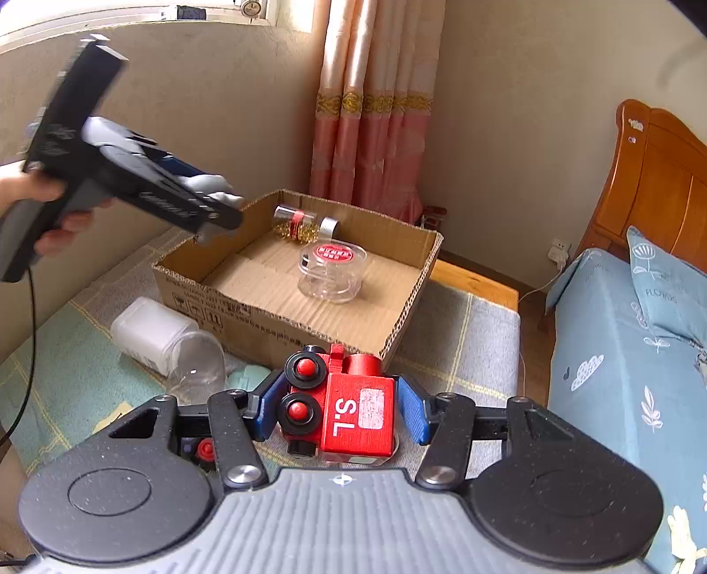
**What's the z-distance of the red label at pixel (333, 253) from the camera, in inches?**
Roughly 15.0 inches from the viewpoint.

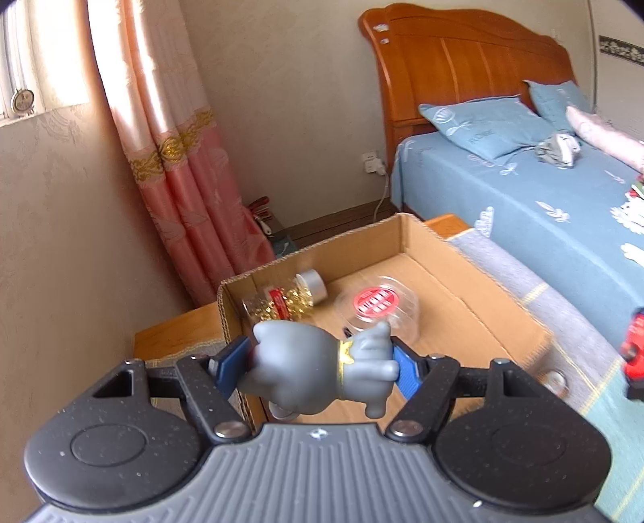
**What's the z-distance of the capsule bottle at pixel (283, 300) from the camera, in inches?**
Roughly 12.7 inches from the viewpoint.

